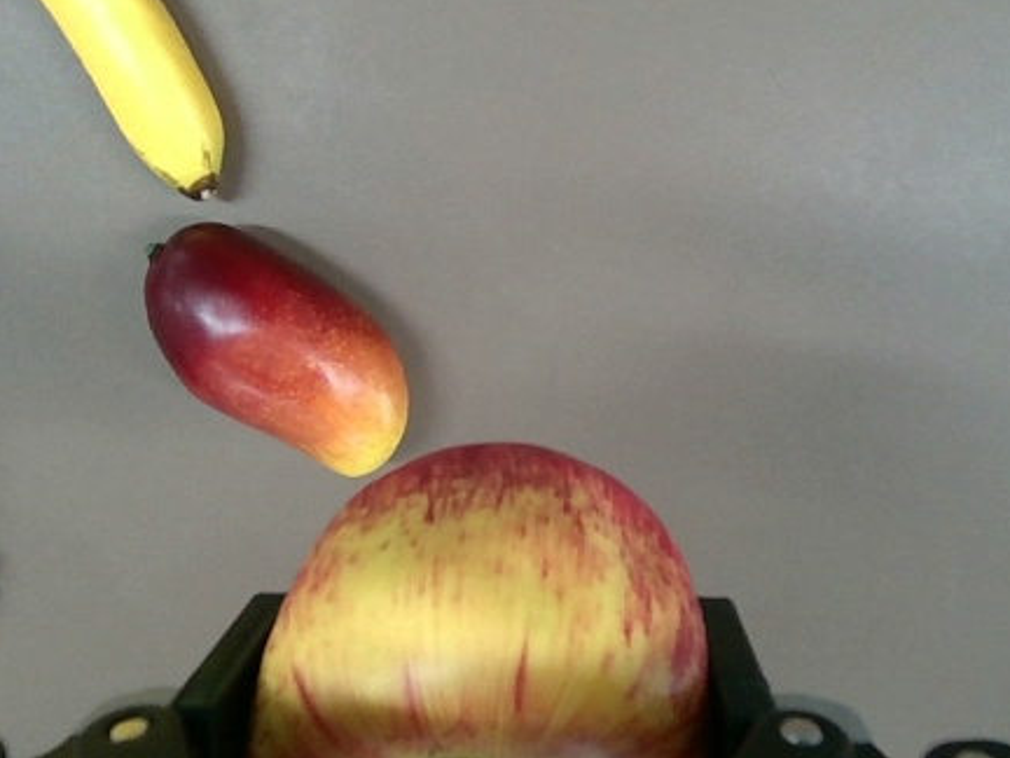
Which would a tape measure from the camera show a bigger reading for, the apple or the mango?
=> the mango
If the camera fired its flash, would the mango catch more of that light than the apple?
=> no
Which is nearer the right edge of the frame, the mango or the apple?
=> the apple
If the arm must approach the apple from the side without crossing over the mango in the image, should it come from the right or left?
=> right
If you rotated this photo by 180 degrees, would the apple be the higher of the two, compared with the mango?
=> yes
